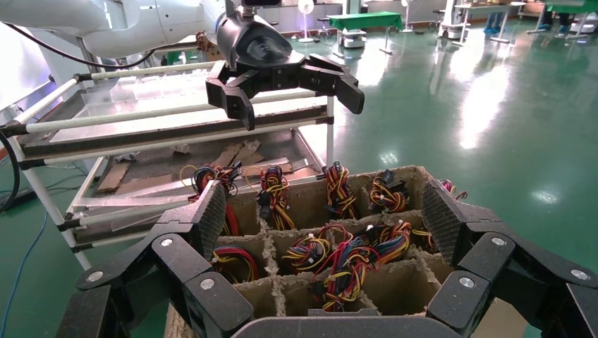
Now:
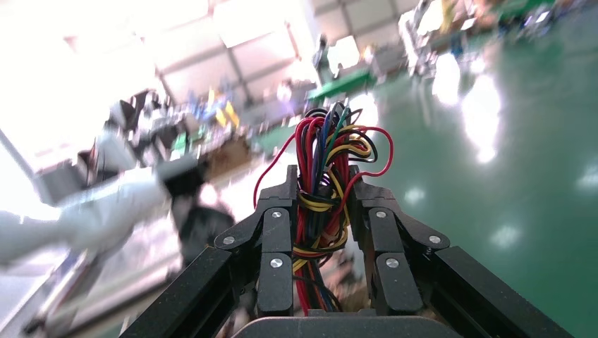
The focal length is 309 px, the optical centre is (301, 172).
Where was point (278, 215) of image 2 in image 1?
on the gripper
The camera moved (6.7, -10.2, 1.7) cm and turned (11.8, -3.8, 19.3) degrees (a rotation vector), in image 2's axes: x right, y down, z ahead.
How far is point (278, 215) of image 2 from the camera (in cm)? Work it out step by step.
Same point in image 1: it moves with the camera, so can't triangulate
Estimated depth ≈ 10.9 cm
